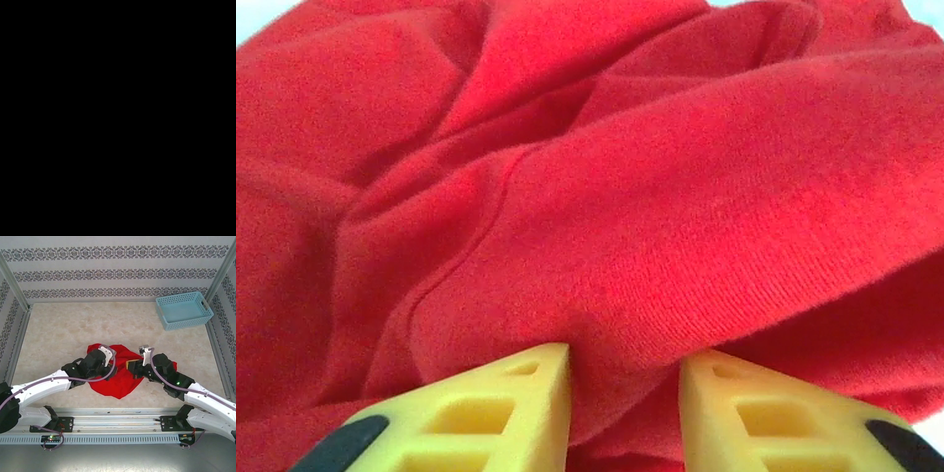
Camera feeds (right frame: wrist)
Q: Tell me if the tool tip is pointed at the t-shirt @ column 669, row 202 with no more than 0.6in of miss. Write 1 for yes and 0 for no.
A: 0
